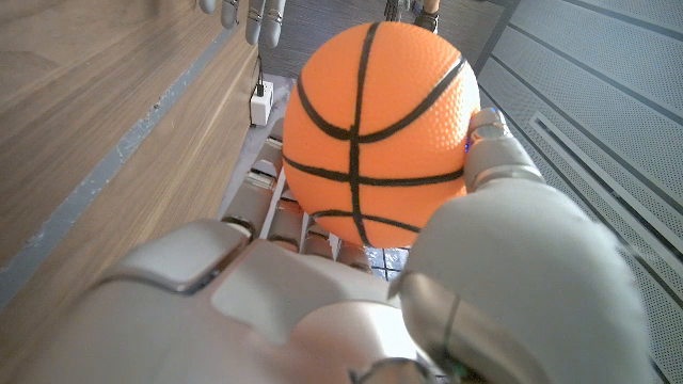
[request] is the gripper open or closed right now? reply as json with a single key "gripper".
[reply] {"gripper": "closed"}
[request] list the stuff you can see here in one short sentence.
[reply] there's an orange ball, a grey robotic hand, some other robotic fingertips, a wooden surface, a small white box with a dark cable and a perforated grey panel.
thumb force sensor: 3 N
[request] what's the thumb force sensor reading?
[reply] 3 N
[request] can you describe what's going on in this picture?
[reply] a grey robotic hand is holding an orange basketball-style ball with black lines. there's a wooden surface on the left and a perforated grey panel on the right. the fingertips of another robotic hand show at the top edge.
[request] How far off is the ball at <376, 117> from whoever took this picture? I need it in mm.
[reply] 88 millimeters.
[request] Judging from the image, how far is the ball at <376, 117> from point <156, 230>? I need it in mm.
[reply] 332 millimeters.
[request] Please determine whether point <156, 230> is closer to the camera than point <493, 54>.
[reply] Yes.
